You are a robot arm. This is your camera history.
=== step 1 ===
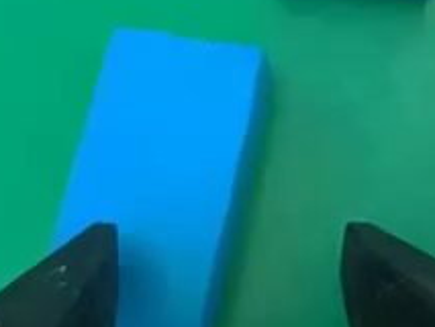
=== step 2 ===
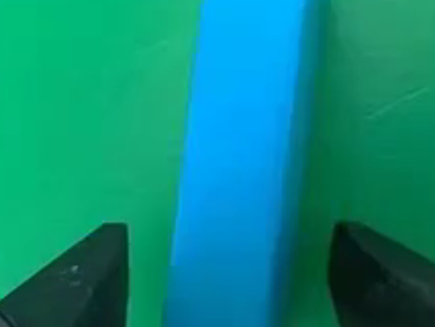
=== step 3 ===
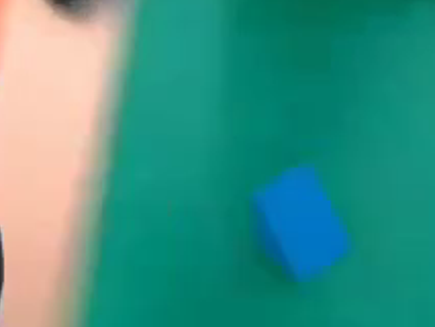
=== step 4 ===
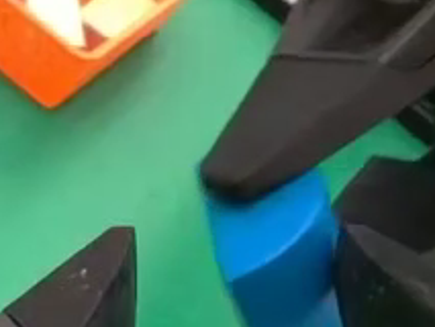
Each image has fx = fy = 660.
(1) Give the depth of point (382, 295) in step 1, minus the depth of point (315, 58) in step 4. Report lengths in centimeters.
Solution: -4.0 cm
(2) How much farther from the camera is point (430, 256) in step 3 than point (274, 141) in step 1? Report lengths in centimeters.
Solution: 15.0 cm
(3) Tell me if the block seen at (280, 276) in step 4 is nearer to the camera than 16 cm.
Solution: Yes
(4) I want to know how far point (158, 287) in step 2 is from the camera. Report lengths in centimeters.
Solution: 12.1 cm
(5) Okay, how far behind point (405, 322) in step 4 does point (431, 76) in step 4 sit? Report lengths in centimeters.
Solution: 4.7 cm
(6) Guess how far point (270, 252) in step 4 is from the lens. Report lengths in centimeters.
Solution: 10.7 cm
